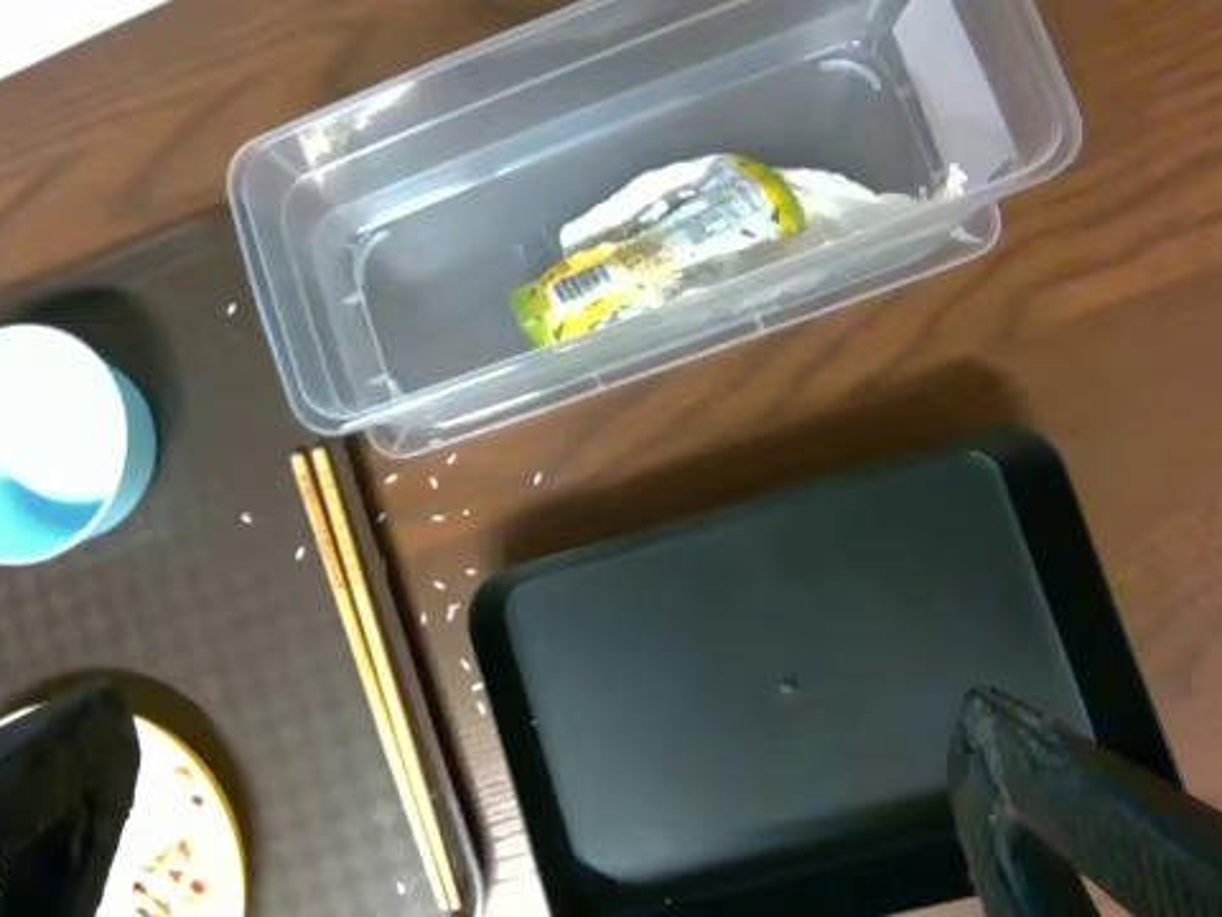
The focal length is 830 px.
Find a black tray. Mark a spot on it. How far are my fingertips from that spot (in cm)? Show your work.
Where the fingertips would meet: at (530, 757), depth ≈ 9.5 cm
Black tray: at (734, 658), depth ≈ 39.6 cm
Ahead = object depth − fingertip depth = 39.6 − 9.5 = 30.1 cm
Right of the fingertips ≈ 9.7 cm
Down from the fingertips ≈ 6.3 cm
Straight-line distance = √(ahead² + right² + down²) = √(30.1² + 9.7² + 6.3²) = 32.2 cm
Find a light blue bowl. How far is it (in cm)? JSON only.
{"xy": [34, 434], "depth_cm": 45.1}
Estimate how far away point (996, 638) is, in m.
0.38
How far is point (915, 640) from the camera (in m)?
0.39
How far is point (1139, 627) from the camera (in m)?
0.38
